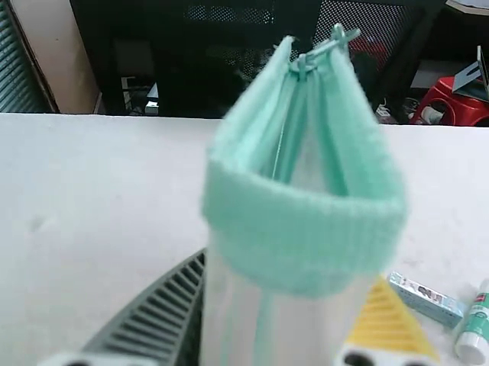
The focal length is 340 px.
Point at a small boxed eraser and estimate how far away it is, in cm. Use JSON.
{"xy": [424, 300], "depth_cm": 27.0}
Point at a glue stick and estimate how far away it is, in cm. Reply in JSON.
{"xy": [474, 330], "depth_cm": 25.0}
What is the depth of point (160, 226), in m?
0.32
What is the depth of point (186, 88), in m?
0.63
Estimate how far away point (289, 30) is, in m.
0.53
